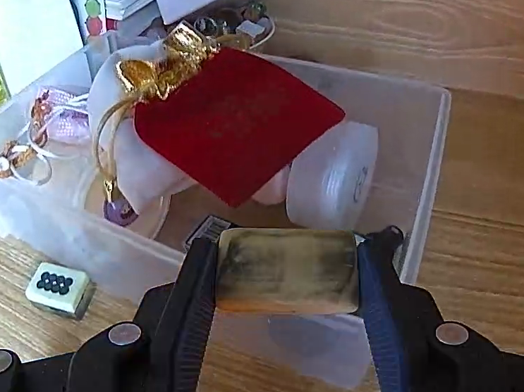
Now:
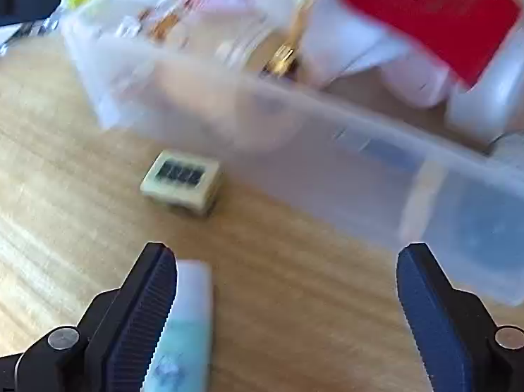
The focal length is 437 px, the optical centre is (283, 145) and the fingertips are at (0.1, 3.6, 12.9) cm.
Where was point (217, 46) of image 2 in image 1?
[69, 175]
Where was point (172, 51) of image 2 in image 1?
[34, 183]
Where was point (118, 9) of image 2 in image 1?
out of view
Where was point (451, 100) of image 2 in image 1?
[286, 201]
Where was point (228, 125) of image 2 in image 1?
[83, 245]
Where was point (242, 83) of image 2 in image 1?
[83, 215]
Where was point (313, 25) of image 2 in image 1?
[128, 161]
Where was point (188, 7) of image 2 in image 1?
[44, 139]
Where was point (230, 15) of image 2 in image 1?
[77, 145]
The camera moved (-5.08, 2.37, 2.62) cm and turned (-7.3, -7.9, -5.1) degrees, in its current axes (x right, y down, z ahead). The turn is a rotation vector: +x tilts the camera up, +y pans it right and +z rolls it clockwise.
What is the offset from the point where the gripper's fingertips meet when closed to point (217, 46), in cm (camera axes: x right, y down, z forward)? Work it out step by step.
Same point in image 1: (69, 175)
Lens distortion: too large to triangulate
Estimated depth ≈ 18.6 cm
Right of the camera = (x - centre x) × depth / focal length = (217 - 283) × 18.6 / 437 = -2.8 cm
Down from the camera = (y - centre y) × depth / focal length = (46 - 145) × 18.6 / 437 = -4.2 cm
From the fingertips = (right, down, depth) - fingertips = (-2.8, -4.2, 18.6) - (0.1, 3.6, 12.9) = (-2.9, -7.8, 5.7) cm
Between the fingers? no
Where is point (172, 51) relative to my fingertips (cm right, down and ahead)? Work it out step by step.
Same point in image 1: (34, 183)
Lens distortion: too large to triangulate
Estimated depth ≈ 17.1 cm
Right of the camera ≈ -4.5 cm
Down from the camera ≈ -3.9 cm
From the fingertips = (right, down, depth) - fingertips = (-4.5, -3.9, 17.1) - (0.1, 3.6, 12.9) = (-4.6, -7.5, 4.2) cm
Between the fingers? no
